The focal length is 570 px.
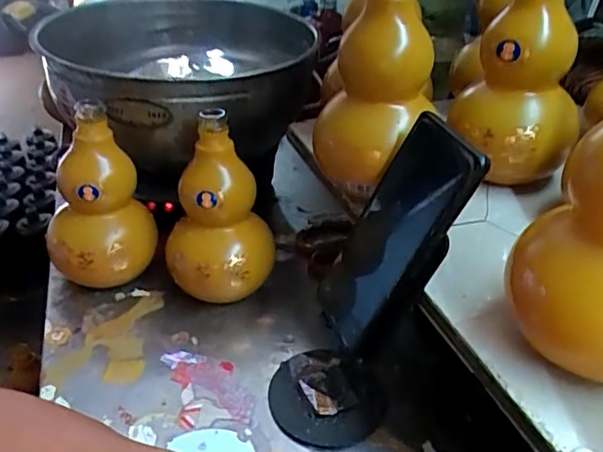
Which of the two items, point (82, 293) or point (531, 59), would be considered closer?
point (531, 59)

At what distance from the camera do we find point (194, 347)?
1.608 feet

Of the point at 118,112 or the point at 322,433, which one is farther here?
the point at 118,112

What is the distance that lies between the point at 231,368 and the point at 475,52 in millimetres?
369

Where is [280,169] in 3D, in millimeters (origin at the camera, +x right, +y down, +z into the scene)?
(-31, -83, 841)

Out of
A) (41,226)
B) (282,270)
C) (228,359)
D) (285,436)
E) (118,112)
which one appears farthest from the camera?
(41,226)

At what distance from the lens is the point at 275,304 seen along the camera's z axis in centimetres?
55.9

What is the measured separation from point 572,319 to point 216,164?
296 millimetres

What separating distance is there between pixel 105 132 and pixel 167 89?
0.074m

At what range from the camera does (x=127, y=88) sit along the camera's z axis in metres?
0.519

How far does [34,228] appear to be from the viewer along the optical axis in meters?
1.206

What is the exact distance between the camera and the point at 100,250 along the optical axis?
1.705ft

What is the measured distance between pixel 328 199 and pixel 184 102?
0.286 meters

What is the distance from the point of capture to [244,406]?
440 millimetres

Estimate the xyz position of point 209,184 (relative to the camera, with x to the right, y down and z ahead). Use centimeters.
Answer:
(-7.7, -3.5, 48.0)

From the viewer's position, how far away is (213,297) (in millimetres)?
529

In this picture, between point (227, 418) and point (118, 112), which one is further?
point (118, 112)

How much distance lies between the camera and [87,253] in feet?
1.684

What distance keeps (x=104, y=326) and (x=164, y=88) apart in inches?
8.88

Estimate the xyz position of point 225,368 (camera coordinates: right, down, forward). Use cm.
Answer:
(-6.3, 11.8, 47.0)

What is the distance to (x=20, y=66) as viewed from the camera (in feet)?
7.638

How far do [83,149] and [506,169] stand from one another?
1.162ft

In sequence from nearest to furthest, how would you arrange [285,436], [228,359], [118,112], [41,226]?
[285,436] < [228,359] < [118,112] < [41,226]
